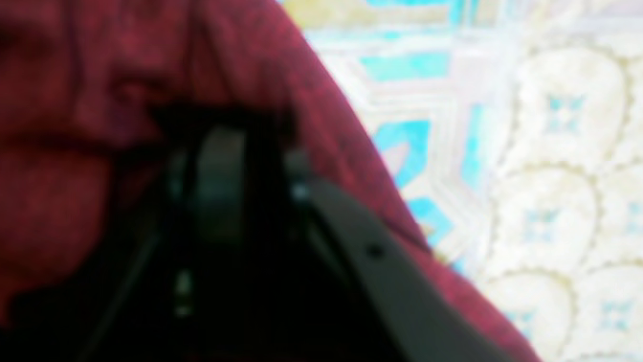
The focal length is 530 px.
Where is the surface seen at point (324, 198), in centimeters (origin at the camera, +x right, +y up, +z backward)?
(0.0, -0.3, -9.3)

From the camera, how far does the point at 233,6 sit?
107 mm

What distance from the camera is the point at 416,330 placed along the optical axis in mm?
67

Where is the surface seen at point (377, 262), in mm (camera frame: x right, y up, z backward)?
(8, -12, -80)

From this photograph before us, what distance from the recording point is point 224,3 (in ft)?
0.351

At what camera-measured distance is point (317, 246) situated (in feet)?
0.278

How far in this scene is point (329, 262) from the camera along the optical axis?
0.269 ft

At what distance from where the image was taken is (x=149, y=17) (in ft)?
0.342

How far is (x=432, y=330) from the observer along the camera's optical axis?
0.068m

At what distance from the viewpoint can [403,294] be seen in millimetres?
74

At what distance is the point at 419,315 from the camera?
0.232 feet
